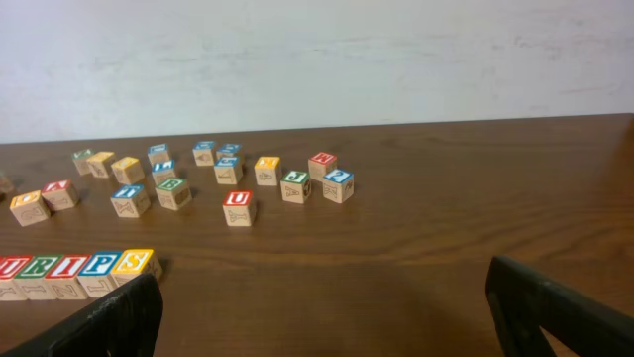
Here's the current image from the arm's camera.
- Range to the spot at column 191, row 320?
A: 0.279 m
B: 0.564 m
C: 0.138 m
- A
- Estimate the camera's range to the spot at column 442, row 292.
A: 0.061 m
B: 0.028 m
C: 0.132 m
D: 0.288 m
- D
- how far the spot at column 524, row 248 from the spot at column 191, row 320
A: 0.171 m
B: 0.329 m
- B
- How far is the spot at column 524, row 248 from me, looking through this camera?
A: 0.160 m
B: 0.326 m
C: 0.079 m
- B
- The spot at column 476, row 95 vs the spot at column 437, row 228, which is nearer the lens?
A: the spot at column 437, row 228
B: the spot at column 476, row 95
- A
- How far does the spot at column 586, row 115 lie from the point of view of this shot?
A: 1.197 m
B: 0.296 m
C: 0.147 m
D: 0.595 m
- D
